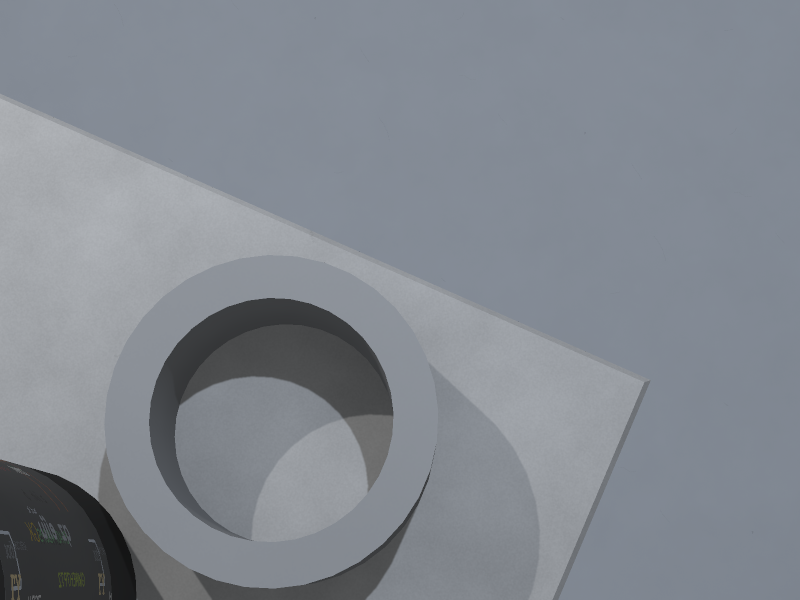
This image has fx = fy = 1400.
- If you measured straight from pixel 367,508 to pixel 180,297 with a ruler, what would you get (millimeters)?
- About 89 mm.
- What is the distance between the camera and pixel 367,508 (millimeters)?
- About 429 mm.
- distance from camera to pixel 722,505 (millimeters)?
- About 1096 mm.
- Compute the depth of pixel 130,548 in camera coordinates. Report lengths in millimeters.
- About 475 mm.
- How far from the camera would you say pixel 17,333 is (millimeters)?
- About 490 mm.
